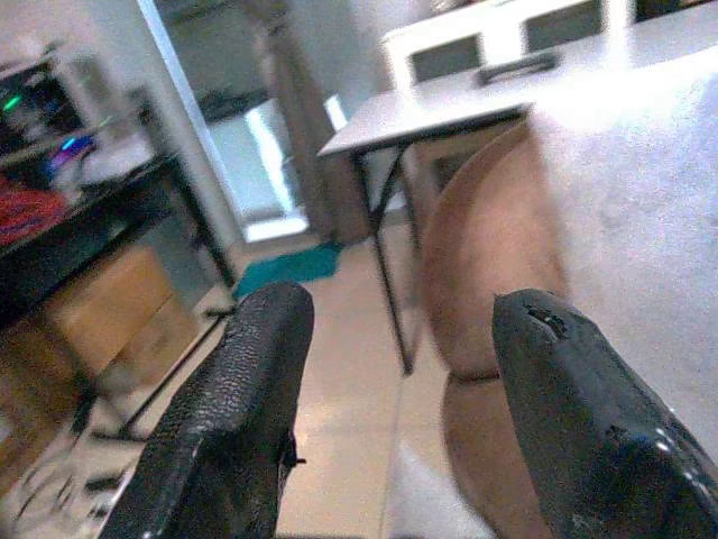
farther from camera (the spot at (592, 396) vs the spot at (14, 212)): spot at (14, 212)
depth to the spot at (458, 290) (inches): 27.0
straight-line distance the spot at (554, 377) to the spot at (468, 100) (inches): 41.6
